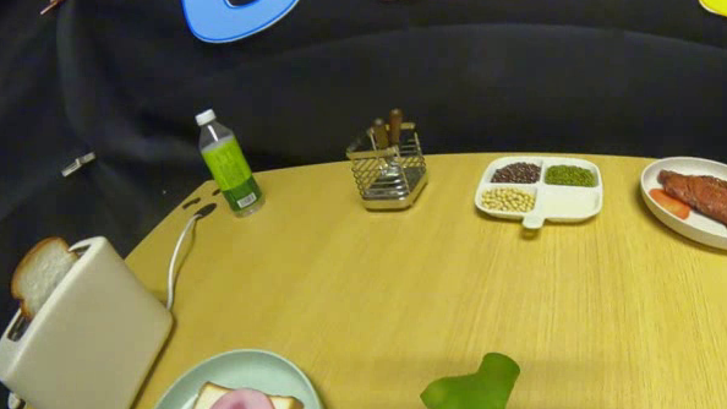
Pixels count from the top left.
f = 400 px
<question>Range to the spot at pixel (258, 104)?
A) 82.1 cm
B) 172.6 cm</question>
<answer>A</answer>
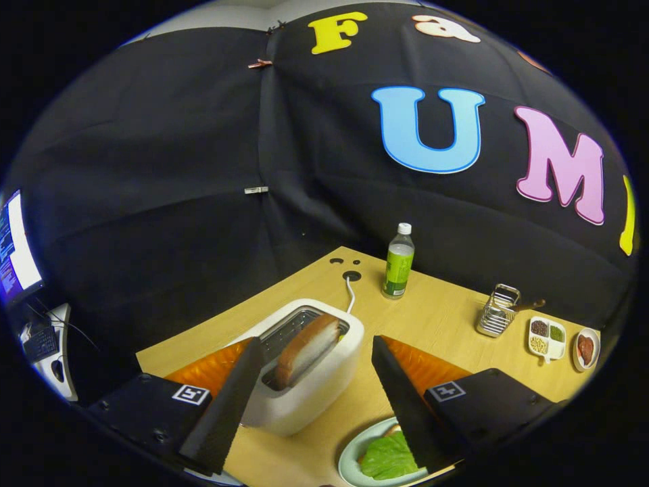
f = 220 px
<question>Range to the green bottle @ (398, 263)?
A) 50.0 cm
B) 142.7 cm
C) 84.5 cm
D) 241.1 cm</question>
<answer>A</answer>
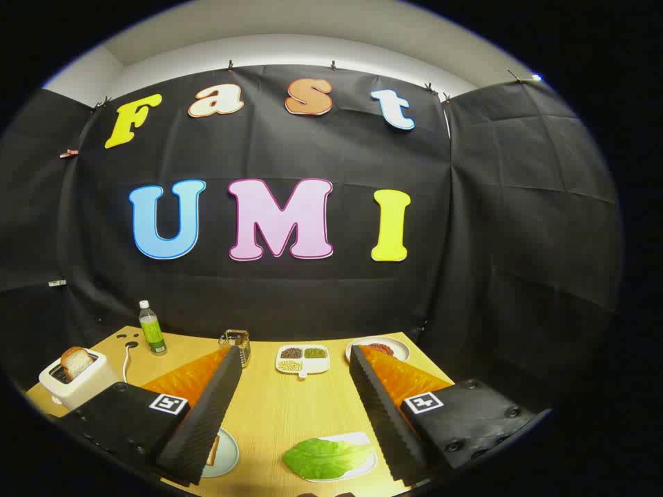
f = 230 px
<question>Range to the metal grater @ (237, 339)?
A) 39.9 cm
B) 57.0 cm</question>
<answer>B</answer>
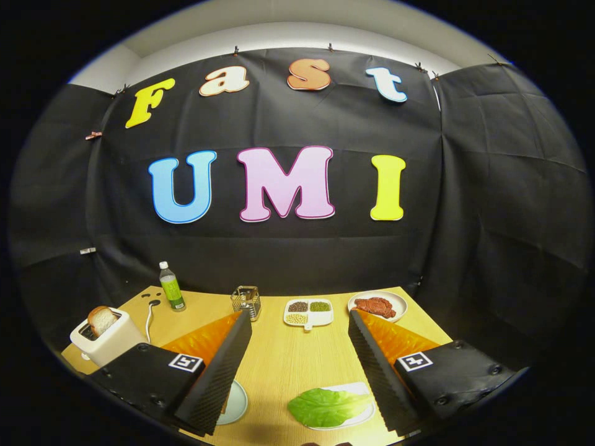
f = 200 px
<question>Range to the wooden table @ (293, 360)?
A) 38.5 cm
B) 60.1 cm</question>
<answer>A</answer>
